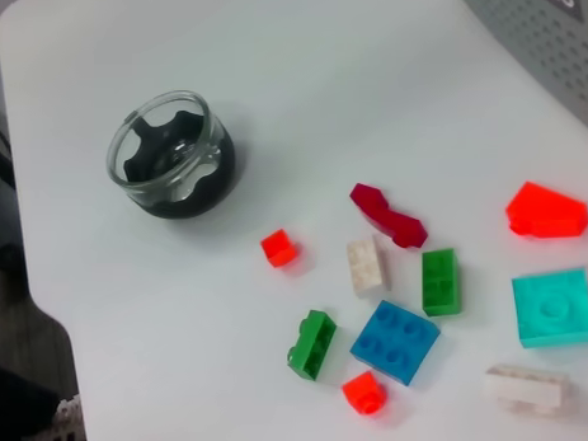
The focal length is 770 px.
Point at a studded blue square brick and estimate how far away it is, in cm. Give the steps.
Location: (396, 338)
Edge pixels: (367, 324), (424, 358)
Apparent size = √((424 - 367)² + (358 - 324)²) = 66 px
Physical size ≈ 3.0 cm
Depth = focal length × physical size / apparent size = 770 × 3.0 / 66 = 35.0 cm
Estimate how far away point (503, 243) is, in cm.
37.6
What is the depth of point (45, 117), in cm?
63.1
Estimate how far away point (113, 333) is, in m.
0.461
